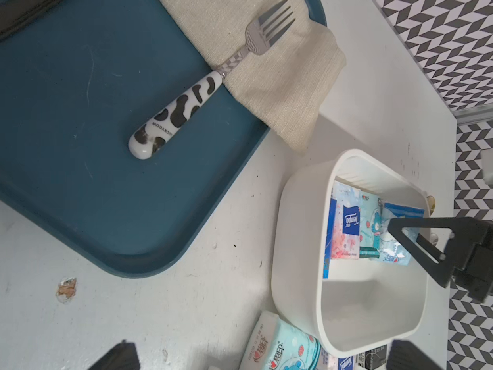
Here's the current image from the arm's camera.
fingertips to the fork at (218, 75), forward component along the approach axis only? No need to be exact. Don't use digits.
Fifteen centimetres
Up or down from the gripper's aim in the wrist cam: how far to the blue tray at (33, 128)? No need to be exact. Don't use digits.
Five centimetres up
What left-right and up-down translation of the end effector aligns it with the fork at (218, 75), leaving depth alone? No need to be exact. Don't use digits.
Two centimetres to the left, seven centimetres up
How deep is the blue tray at (33, 128) relative to the fingertips, in the gripper's pointing direction? No need to be exact. Don't use digits.
Eight centimetres
How far should the hand move laterally to line up with the blue tray at (33, 128)? No need to be exact. Don't use digits.
Eleven centimetres to the left
